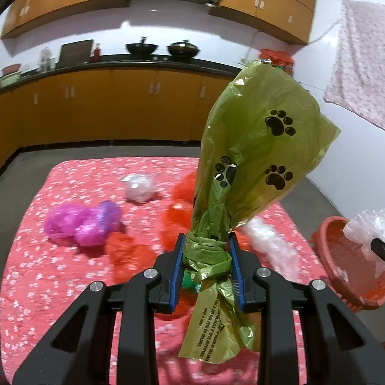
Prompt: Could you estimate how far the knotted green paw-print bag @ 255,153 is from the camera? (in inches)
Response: Roughly 3.3 in.

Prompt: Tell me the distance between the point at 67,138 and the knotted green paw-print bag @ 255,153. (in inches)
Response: Roughly 71.1 in.

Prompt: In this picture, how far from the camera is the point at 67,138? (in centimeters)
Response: Roughly 135.0 cm.

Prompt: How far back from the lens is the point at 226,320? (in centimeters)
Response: Roughly 7.7 cm.

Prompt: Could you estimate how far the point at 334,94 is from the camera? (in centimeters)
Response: Roughly 113.3 cm.

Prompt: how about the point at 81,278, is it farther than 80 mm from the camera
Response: Yep.

